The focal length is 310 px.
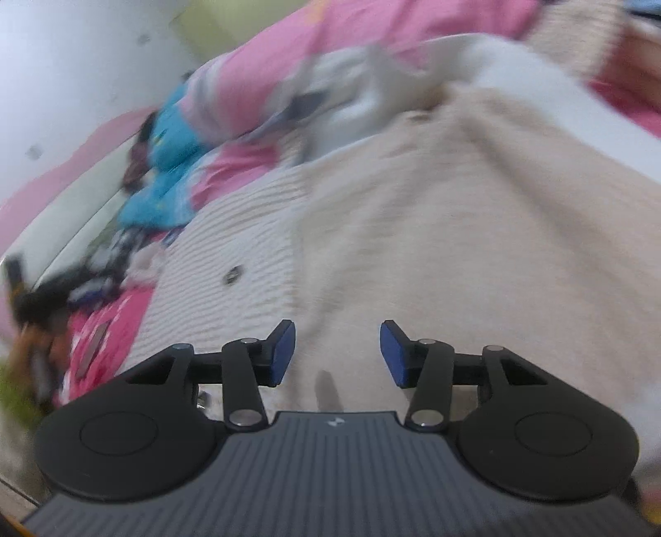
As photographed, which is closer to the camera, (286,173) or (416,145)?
(416,145)

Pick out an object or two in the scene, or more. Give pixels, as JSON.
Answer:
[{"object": "dark button", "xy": [232, 275]}]

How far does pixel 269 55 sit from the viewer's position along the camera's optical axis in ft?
1.520

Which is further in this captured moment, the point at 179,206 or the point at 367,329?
the point at 179,206

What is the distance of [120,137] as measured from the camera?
4.270 ft

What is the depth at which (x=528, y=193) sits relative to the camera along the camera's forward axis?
17.8 cm

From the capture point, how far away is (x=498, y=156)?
0.211 metres

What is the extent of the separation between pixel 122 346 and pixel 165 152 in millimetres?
796

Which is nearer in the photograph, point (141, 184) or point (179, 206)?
point (179, 206)

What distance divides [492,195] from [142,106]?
82.69 inches

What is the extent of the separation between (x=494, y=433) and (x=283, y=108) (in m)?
0.551

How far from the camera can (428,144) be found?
0.273 metres

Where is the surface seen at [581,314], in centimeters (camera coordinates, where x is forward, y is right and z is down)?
(11.5, 12.1, 2.7)

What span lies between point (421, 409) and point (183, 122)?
114.3 centimetres

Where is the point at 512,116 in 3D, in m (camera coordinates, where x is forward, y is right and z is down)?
(0.210, 0.149, -0.121)

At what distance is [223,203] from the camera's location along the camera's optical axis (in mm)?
496

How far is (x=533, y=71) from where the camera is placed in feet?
0.710

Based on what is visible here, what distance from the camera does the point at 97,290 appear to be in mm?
648
